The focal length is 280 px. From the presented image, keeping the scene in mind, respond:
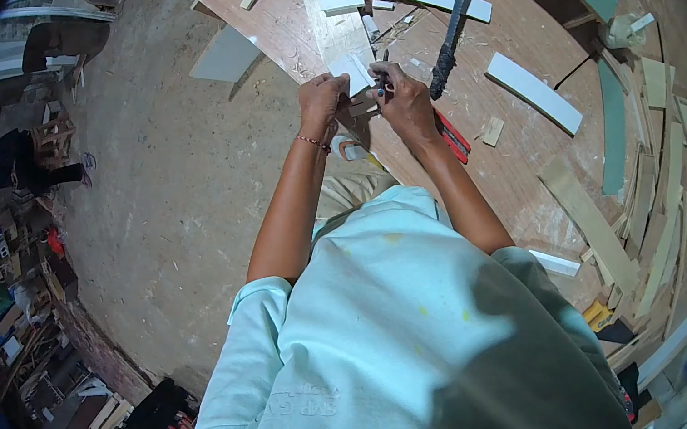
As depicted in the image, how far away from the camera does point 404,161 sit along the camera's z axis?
45.3 centimetres

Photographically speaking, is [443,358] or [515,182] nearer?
[443,358]

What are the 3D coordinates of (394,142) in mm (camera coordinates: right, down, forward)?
(83, -121, 451)

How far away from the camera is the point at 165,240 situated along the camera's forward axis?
1682 mm

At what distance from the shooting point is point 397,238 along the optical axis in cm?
29.6

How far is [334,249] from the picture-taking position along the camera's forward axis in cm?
29.4

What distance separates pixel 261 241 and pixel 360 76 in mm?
261

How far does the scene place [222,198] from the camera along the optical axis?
141.6cm

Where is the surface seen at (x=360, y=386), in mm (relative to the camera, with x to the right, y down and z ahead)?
(10, 118, 166)

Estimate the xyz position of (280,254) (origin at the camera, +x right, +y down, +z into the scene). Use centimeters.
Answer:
(-7.0, 4.4, 30.2)

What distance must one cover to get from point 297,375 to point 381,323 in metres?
0.07

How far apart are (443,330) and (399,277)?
0.07 m

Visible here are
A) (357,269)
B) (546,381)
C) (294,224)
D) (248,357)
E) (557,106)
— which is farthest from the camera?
(557,106)

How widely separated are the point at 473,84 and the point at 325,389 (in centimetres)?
46.2

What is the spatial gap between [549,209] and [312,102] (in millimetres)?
454

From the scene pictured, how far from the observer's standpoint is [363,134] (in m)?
0.45

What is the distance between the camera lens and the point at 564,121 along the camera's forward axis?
355 millimetres

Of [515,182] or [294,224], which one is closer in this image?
[294,224]

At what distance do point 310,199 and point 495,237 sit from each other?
0.23 meters

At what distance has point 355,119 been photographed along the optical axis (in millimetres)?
440

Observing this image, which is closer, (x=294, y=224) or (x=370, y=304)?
(x=370, y=304)

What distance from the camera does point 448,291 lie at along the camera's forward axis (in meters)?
0.22

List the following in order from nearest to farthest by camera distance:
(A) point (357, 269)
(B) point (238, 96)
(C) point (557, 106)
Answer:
(A) point (357, 269) → (C) point (557, 106) → (B) point (238, 96)
